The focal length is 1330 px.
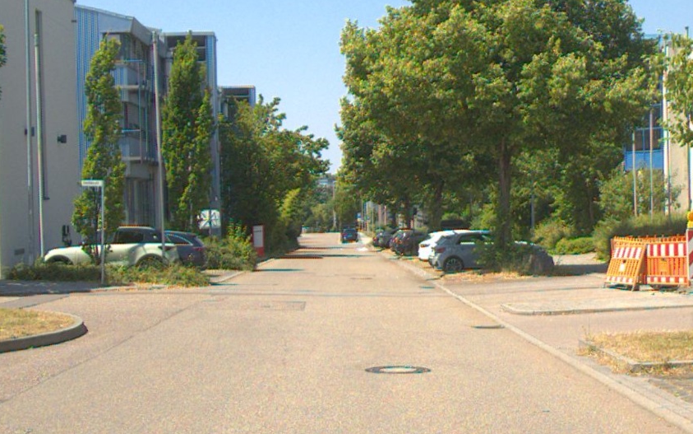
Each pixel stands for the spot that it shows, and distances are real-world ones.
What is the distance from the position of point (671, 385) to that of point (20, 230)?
31.5 meters

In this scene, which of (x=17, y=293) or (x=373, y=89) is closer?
(x=17, y=293)

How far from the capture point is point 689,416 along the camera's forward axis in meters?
11.2

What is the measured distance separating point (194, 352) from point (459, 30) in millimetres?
21609

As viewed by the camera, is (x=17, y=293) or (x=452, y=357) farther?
(x=17, y=293)

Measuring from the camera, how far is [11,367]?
16.8 metres

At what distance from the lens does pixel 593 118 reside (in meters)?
40.1

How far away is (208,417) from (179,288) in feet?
84.7

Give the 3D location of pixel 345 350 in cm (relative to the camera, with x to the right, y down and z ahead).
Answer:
(-1, 180, 1877)

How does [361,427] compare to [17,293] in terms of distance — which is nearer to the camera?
[361,427]

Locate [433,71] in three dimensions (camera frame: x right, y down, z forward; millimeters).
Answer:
(2602, -4123, 39396)

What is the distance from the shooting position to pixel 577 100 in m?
39.4

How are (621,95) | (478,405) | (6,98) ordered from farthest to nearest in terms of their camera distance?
(6,98), (621,95), (478,405)

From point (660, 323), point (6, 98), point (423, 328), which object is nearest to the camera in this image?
point (660, 323)

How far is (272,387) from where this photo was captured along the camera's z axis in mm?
14398

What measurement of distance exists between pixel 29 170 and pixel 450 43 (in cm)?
1479

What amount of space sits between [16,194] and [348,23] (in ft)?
38.2

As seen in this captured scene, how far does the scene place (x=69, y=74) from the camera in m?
50.9

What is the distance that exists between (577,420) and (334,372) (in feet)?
16.1

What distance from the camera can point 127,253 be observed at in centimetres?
4038

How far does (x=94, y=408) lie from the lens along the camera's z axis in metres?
12.8

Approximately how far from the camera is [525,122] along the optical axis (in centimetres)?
3936

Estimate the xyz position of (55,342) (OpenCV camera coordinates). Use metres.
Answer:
(-4.10, 1.69, 18.98)
